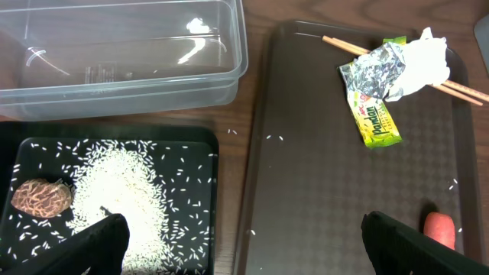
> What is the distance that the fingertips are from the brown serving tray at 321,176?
About 25cm.
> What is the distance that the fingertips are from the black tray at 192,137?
About 25cm.
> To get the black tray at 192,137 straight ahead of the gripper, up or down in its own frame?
Down.
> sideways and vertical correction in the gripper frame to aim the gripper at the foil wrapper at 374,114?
Right: 18cm / down: 5cm.
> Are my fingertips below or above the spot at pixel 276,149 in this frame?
Below.
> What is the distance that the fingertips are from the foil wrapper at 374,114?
About 31cm.
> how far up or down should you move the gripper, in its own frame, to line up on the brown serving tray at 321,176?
Down: 12cm.
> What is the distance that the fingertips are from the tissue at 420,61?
About 36cm.
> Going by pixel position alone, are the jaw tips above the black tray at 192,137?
No.
